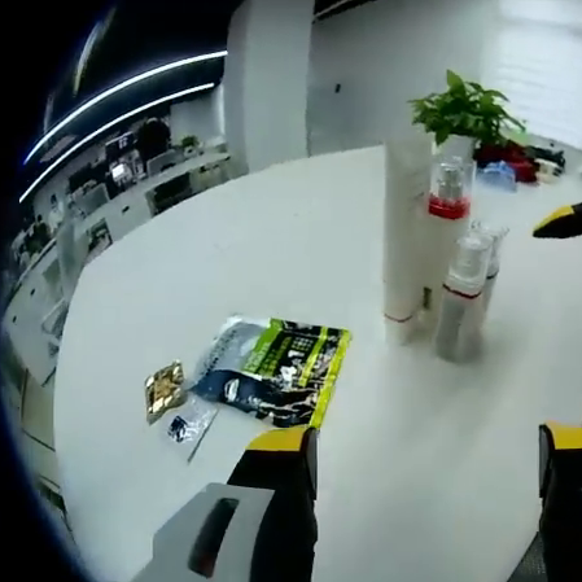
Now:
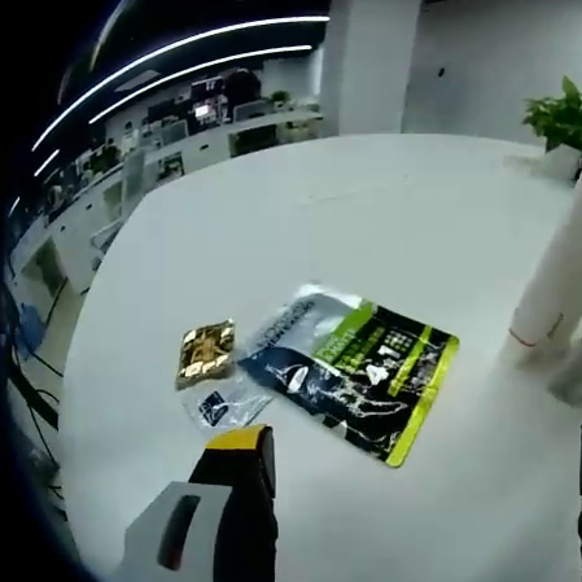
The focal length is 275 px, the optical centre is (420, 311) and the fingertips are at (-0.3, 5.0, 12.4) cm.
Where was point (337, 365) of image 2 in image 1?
[259, 372]
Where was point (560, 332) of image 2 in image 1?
[434, 303]
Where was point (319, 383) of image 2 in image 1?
[248, 389]
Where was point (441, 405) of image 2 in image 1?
[342, 386]
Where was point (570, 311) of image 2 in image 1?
[433, 284]
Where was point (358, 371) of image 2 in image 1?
[275, 373]
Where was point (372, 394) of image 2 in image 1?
[287, 388]
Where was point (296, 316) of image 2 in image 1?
[225, 344]
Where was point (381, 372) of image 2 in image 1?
[291, 370]
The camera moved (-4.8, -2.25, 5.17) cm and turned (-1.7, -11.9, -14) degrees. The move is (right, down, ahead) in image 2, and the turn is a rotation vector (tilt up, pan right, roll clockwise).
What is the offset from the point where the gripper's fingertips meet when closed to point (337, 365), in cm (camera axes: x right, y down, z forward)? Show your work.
Same point in image 1: (259, 372)
Lens distortion: large, but it mostly cancels out here
Without the rotation = (259, 372) rotated by (1.7, 11.9, 14) degrees = (321, 328)
Shift in y = 328 − 365 = -37 px
Pixels from centre = 328 − 311 = 17 px
Depth = (focal length × move down − pixels from centre × move ahead) / shift = (275 × (-2.25) − 17 × 5.17) / (-37) = (-618.75 − 87.89) / (-37) = -706.64 / (-37) = 19.1 cm
Right of the camera ≈ -6.1 cm
Down from the camera ≈ 3.9 cm
Offset = (right, down, depth) − fingertips = (-6.1, 3.9, 19.1) − (-0.3, 5.0, 12.4) = (-5.8, -1.1, 6.7) cm
Would the fingertips close on that exact spot? no
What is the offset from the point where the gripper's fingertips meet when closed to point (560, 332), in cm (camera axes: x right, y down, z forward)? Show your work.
Same point in image 1: (434, 303)
Lens distortion: too large to triangulate
Depth ≈ 21.8 cm
Right of the camera ≈ 12.3 cm
Down from the camera ≈ 1.8 cm
Offset = (right, down, depth) − fingertips = (12.3, 1.8, 21.8) − (-0.3, 5.0, 12.4) = (12.6, -3.2, 9.4) cm
Would the fingertips close on that exact spot? no
